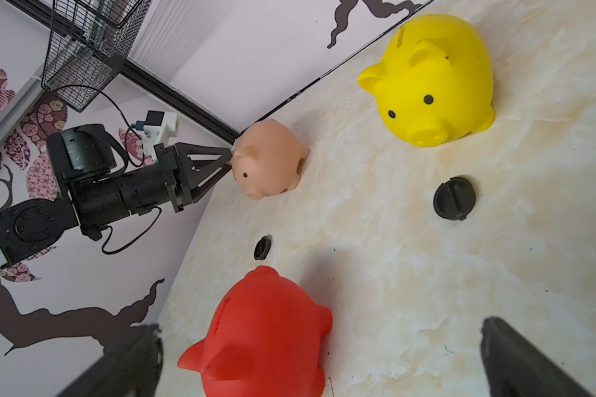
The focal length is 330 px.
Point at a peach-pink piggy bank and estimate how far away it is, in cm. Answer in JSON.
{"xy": [270, 152], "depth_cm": 51.1}
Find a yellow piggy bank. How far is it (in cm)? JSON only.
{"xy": [428, 82], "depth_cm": 26.4}
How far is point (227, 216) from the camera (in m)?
0.720
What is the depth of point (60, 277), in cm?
68.5
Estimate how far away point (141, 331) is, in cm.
8.7
